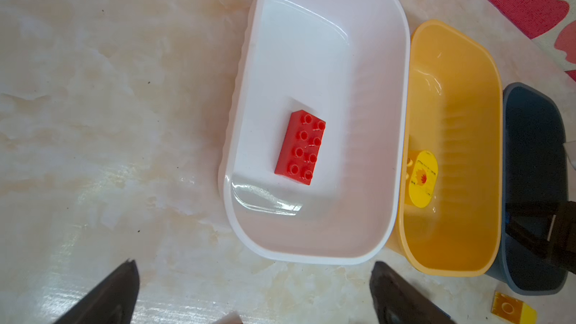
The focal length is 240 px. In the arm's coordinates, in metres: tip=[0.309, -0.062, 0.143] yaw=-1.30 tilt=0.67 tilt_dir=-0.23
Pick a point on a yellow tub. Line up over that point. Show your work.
Yellow tub: at (444, 236)
Where the gripper would land: (198, 212)
Error right in the picture ≈ 0.310 m
Error up in the picture ≈ -0.047 m
Picture right, in the arm's axes = (cos(yaw), sin(yaw)) = (cos(-1.30), sin(-1.30)) = (0.267, -0.964)
Picture up, in the arm's axes = (-sin(yaw), cos(yaw)) = (0.964, 0.267)
Move = error right × picture right + error up × picture up = 0.310 × (0.267, -0.964) + (-0.047) × (0.964, 0.267) = (0.037, -0.311) m
Goal = tip + move = (0.309, -0.062) + (0.037, -0.311) = (0.346, -0.373) m
Length of the move = √(0.037² + (-0.311)²) = 0.313 m
Lined up before moving (within 0.02 m)? 0.313 ≥ 0.02, so no
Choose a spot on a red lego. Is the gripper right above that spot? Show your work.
Red lego: at (300, 143)
Where the gripper would land: (198, 212)
Error right in the picture ≈ 0.095 m
Error up in the picture ≈ 0.059 m
Picture right, in the arm's axes = (cos(yaw), sin(yaw)) = (cos(-1.30), sin(-1.30)) = (0.267, -0.964)
Picture up, in the arm's axes = (-sin(yaw), cos(yaw)) = (0.964, 0.267)
Move = error right × picture right + error up × picture up = 0.095 × (0.267, -0.964) + 0.059 × (0.964, 0.267) = (0.082, -0.076) m
Goal = tip + move = (0.309, -0.062) + (0.082, -0.076) = (0.391, -0.138) m
Length of the move = √(0.082² + (-0.076)²) = 0.112 m
Lined up (within 0.02 m)? 0.112 ≥ 0.02, so no
